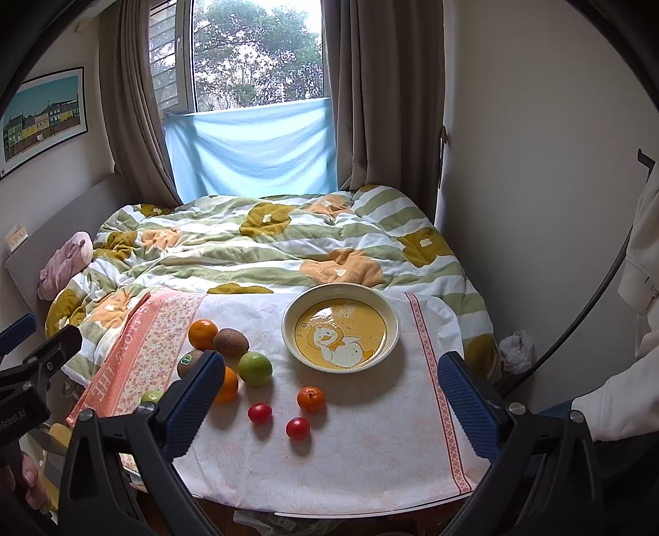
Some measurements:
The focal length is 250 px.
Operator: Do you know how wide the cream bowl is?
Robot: 0.194 m
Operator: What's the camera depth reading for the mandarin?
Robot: 0.316 m
